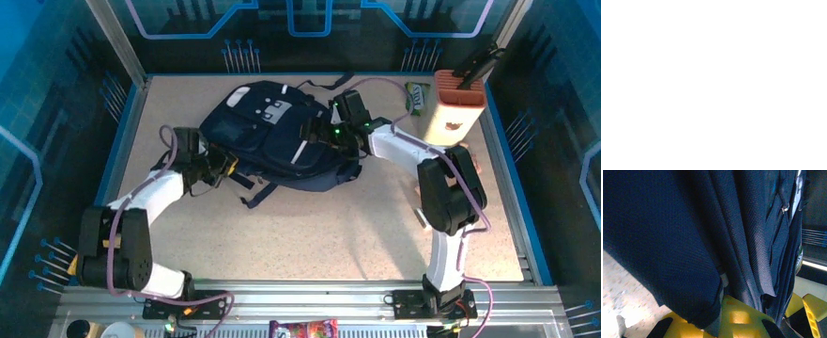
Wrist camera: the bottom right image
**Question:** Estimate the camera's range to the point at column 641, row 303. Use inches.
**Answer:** 5.7

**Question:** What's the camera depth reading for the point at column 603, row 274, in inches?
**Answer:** 4.4

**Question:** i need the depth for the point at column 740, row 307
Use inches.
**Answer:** 2.9

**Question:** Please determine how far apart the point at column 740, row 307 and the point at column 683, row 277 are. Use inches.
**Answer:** 1.4

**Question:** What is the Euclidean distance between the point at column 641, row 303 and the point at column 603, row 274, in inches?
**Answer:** 2.0

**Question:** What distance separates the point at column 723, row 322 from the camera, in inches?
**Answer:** 2.4

